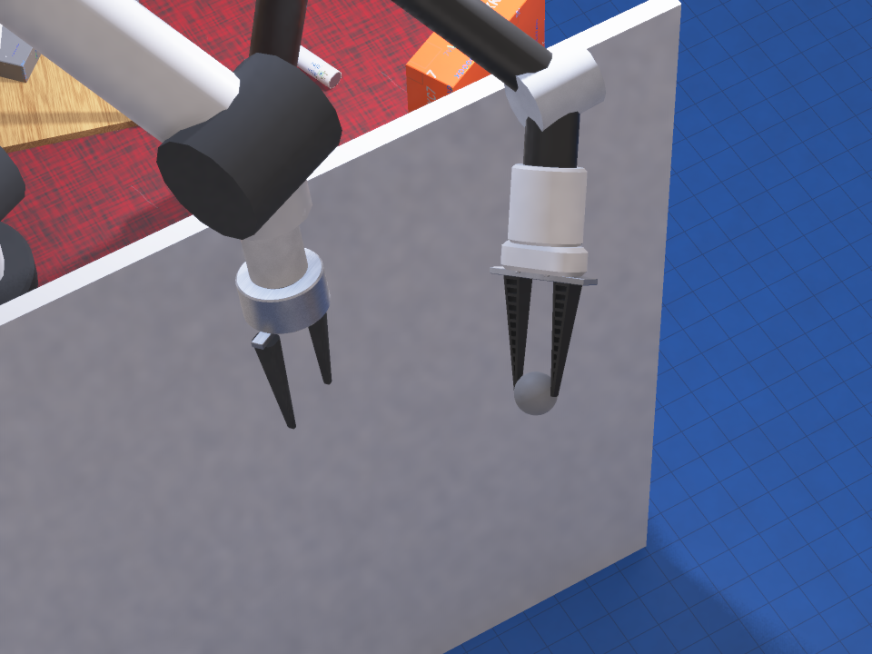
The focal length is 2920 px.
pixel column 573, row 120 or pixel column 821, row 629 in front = pixel column 573, row 120
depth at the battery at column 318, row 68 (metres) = 3.13
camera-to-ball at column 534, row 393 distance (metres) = 2.61
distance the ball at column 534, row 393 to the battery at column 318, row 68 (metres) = 0.66
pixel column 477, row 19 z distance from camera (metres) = 2.56
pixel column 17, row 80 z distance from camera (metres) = 3.15
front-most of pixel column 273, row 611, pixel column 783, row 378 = pixel column 273, row 611
